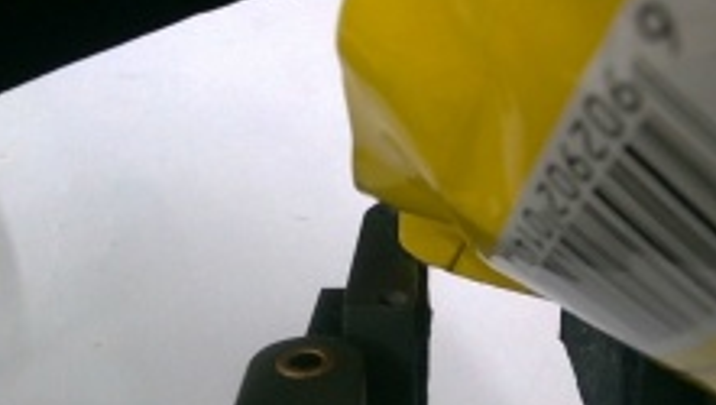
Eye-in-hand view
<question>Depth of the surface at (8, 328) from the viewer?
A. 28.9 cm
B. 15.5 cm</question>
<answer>A</answer>
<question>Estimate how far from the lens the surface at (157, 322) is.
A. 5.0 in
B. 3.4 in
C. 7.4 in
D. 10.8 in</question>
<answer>D</answer>
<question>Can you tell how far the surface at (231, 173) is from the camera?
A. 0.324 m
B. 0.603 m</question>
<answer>A</answer>
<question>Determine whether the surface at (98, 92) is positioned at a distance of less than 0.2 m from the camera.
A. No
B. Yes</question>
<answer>A</answer>
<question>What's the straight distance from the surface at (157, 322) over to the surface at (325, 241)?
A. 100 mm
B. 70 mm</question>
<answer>B</answer>
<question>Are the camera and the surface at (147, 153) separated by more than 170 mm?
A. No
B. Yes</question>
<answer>B</answer>
